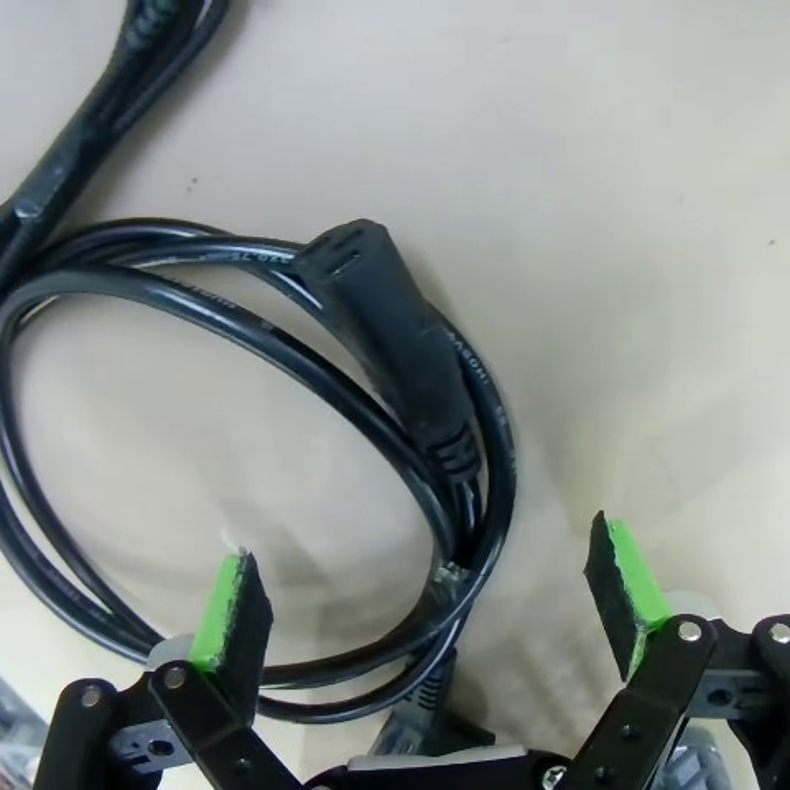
(1) I want to know how far the black plug is from the camera. Use a full sentence.
Solution: Seen from the camera, the black plug lies at a depth of 0.105 m.
(2) Looking at the black plug, how wide is it? Use a full sentence.
Solution: From the image, the width of the black plug is estimated at 0.017 m.
